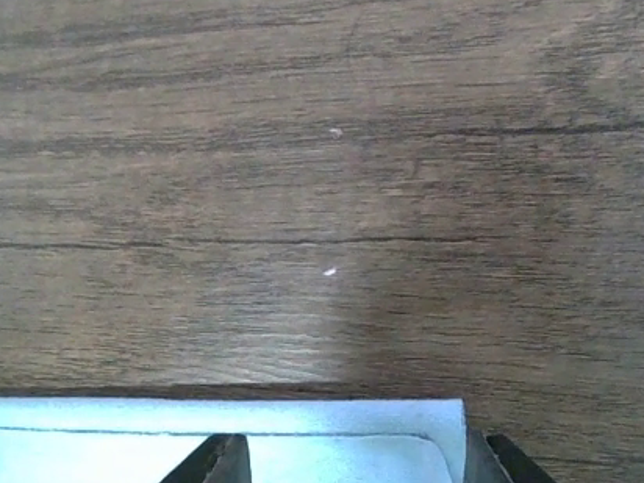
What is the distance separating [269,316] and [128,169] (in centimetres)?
4.5

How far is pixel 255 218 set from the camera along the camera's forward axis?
0.419ft

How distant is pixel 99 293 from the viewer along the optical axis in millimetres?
138

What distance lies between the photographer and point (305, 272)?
0.125 m

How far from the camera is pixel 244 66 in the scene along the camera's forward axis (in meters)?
0.128

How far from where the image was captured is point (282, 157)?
0.126 m

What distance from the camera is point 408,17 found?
11.8 cm

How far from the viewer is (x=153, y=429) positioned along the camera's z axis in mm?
134

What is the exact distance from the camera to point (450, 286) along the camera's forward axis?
117mm

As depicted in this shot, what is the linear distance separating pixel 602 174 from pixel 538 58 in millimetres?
25

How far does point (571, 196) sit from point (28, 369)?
12.5 centimetres

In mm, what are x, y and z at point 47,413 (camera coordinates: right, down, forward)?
(-62, 39, 140)

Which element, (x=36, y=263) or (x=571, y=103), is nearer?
(x=571, y=103)

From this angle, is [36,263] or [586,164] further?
[36,263]

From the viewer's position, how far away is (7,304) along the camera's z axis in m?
0.145

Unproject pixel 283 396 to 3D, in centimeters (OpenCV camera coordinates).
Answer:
(-0.8, 3.2, 12.6)

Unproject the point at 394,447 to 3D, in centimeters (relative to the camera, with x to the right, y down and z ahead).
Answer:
(1.4, 4.0, 11.8)

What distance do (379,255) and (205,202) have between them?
3.9cm

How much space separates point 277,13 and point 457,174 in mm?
50

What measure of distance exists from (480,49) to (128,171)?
0.078m

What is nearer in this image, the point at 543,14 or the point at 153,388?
the point at 543,14
